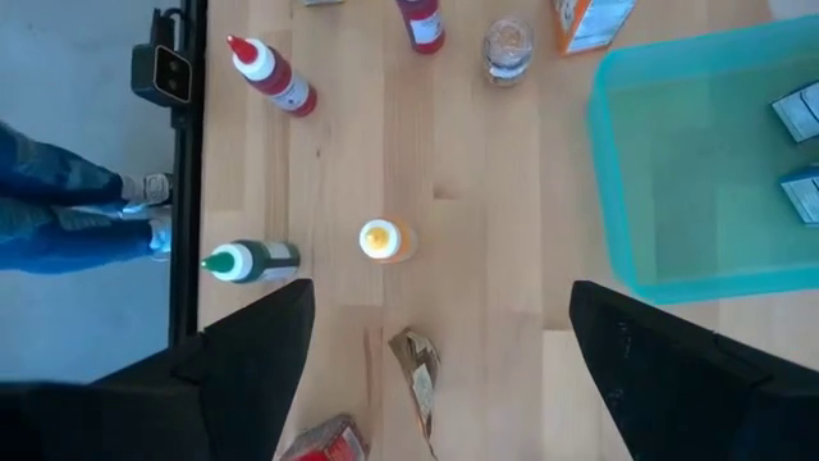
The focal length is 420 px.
**Question:** Seen from the camera, to align the gripper with the green bottle at [246, 261], should I move the gripper right or left?
**Answer:** left

**Question:** If you reflected this image in a mirror held along its side edge, would the reflection show the yellow-capped bottle at [388, 241] to the left or right of the green bottle at [246, 261]?
**Answer:** left

